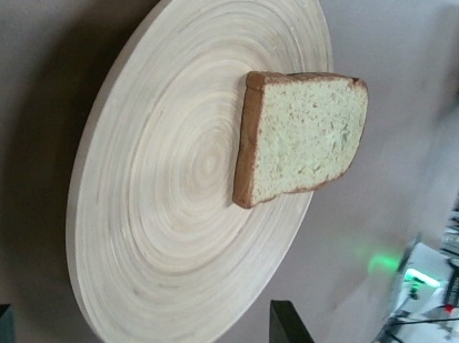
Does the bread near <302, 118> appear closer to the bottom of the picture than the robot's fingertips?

no

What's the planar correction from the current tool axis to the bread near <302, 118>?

right 12.2 centimetres, then up 7.0 centimetres

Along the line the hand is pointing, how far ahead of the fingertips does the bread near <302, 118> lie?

approx. 21.1 centimetres

